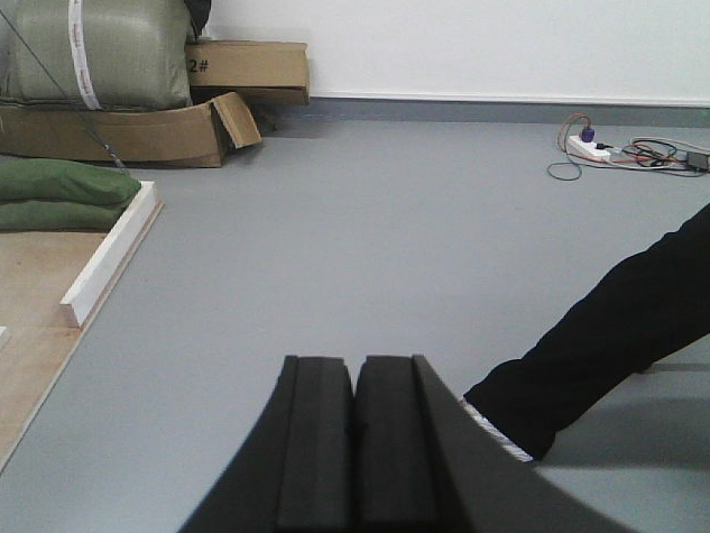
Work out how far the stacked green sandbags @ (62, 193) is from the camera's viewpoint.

172.8 cm

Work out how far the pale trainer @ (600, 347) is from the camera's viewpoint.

103.6 cm

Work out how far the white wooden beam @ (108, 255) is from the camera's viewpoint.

158.3 cm

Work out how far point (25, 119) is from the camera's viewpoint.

207.9 cm

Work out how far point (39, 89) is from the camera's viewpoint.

196.5 cm

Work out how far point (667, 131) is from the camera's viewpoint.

260.1 cm

